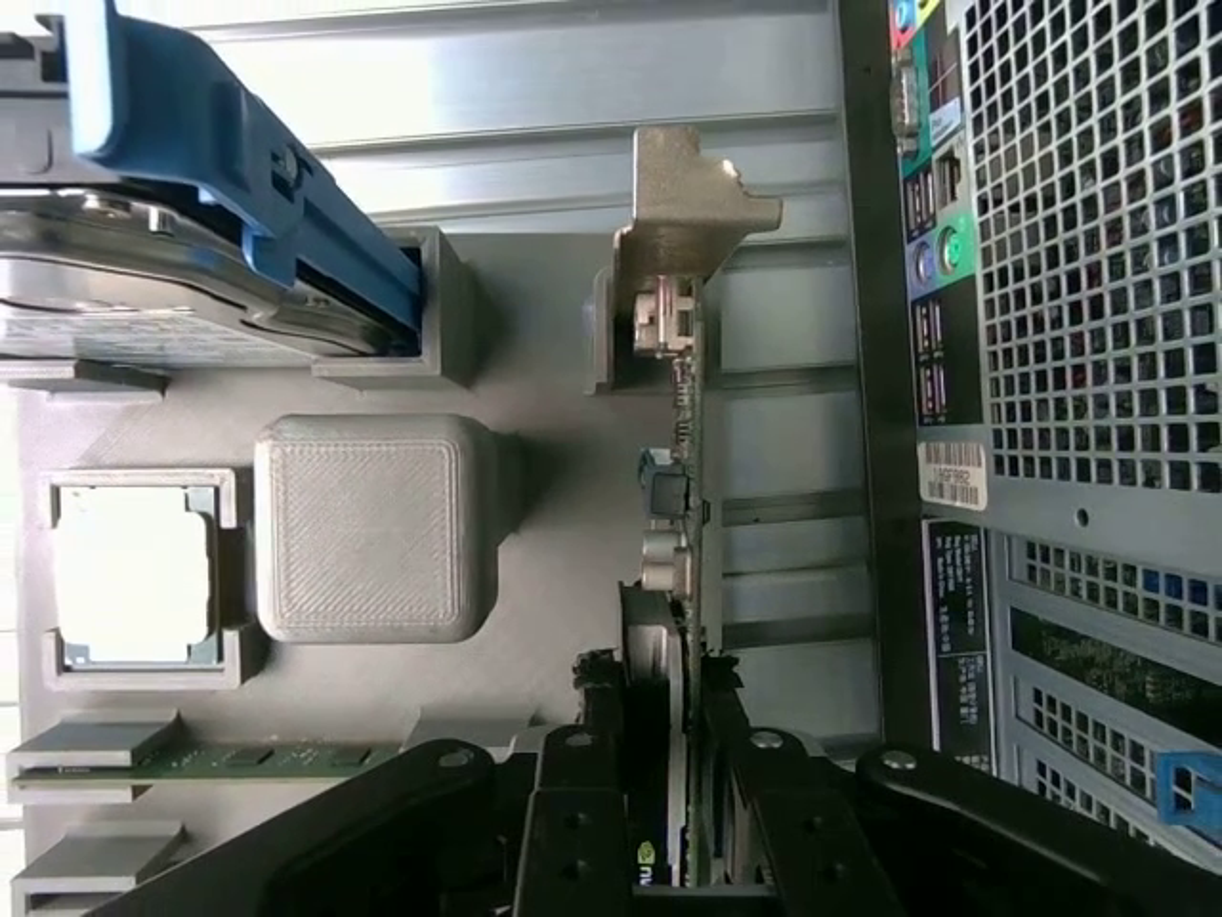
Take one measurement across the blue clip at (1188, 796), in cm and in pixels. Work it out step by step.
Actual span: about 1.1 cm
Endpoints: (1188, 753), (1188, 826)
Span in pixels = 826 - 753 = 73 px
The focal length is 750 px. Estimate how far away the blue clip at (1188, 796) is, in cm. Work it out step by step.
Distance = focal length * actual span / span in pixels = 750 * 1.1 / 73 = 11.3 cm
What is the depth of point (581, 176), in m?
0.234
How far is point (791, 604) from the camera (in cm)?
24.0
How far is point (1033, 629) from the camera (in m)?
0.204
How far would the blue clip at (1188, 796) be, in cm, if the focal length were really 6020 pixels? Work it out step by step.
Distance = focal length * actual span / span in pixels = 6020 * 1.1 / 73 = 90.7 cm
